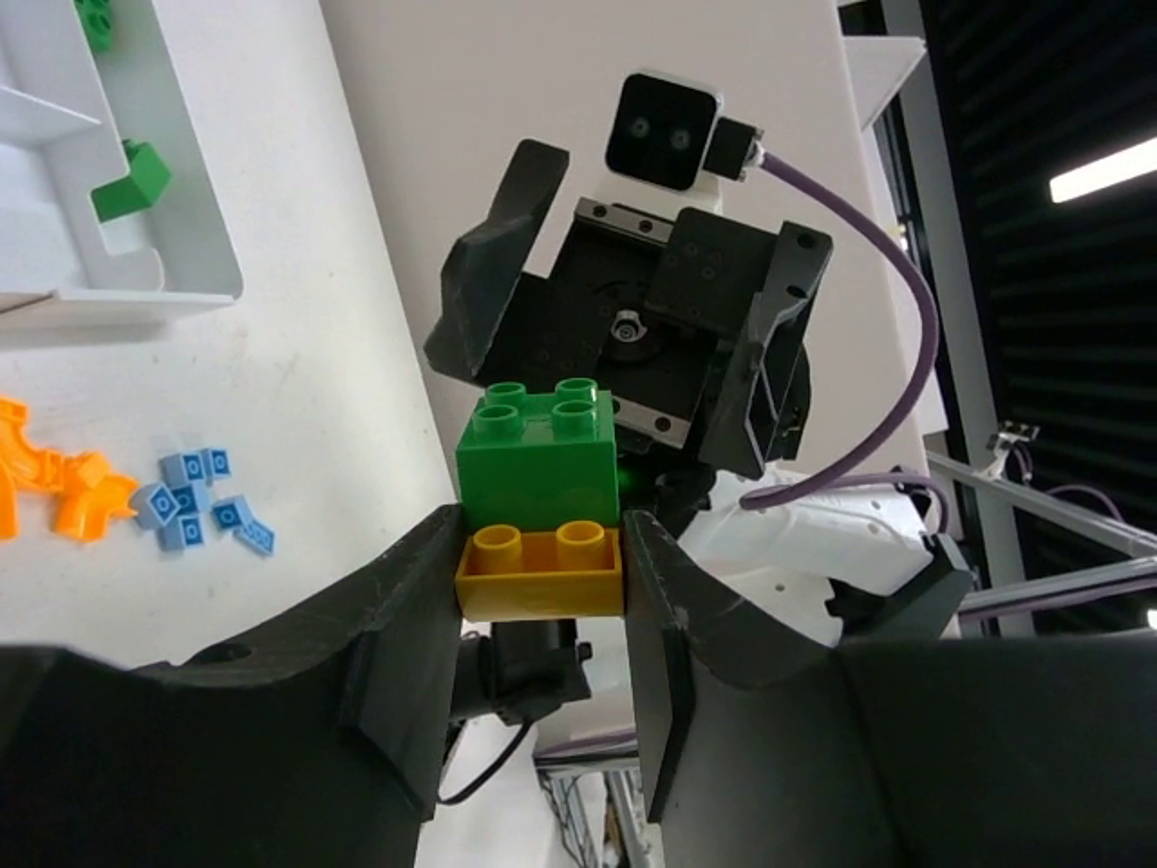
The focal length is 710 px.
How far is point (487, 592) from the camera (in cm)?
13.2
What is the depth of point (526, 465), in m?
0.141
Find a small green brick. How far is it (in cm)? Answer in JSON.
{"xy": [131, 194], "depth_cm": 32.9}
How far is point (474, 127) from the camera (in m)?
0.799
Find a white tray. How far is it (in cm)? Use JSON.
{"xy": [158, 263], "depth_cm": 31.8}
